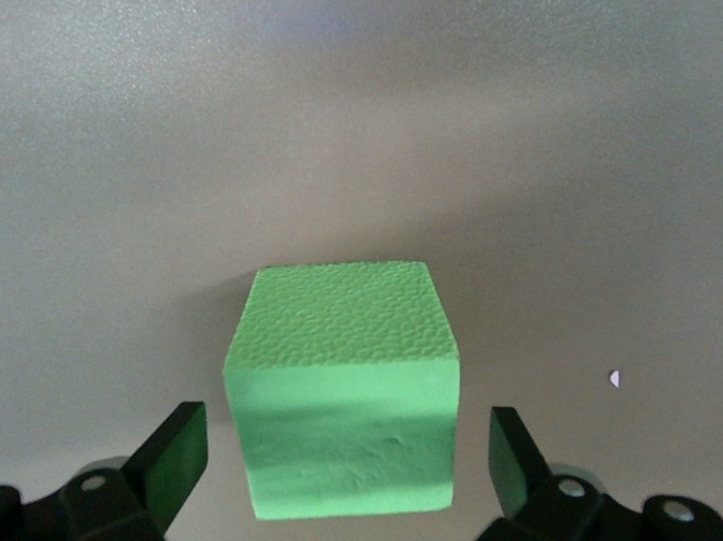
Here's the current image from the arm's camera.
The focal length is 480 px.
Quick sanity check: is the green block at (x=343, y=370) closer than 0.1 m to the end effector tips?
yes
